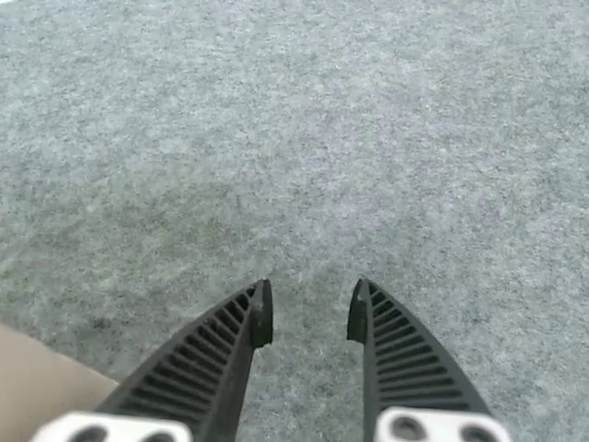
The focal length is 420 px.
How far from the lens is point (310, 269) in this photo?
21.0 cm

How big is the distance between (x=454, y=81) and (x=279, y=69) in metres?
0.114

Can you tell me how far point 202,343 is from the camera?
0.333 ft

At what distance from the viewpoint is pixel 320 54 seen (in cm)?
28.3

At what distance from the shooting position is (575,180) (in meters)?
0.234

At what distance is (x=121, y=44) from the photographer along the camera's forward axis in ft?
0.940

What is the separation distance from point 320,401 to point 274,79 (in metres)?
0.193

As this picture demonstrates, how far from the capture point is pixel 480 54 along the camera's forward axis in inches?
11.16

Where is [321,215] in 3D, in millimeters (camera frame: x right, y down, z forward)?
(17, -1, 224)

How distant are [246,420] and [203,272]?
0.231 feet

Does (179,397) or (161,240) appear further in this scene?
(161,240)

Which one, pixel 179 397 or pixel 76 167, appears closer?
pixel 179 397

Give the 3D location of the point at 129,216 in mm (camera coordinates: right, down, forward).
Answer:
(-86, 0, 223)

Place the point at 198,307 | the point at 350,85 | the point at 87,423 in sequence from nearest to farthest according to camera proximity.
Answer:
the point at 87,423
the point at 198,307
the point at 350,85

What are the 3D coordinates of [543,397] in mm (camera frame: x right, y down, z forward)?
(110, 78, 182)

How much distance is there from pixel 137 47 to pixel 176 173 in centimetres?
11.0

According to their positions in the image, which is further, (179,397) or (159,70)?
(159,70)

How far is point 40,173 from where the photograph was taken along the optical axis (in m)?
0.236

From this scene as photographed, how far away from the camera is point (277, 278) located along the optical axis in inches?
8.16

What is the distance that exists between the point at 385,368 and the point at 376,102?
0.667 ft

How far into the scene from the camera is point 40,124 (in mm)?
253

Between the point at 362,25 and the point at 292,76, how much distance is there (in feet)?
0.233

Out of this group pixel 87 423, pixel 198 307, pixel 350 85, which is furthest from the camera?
pixel 350 85
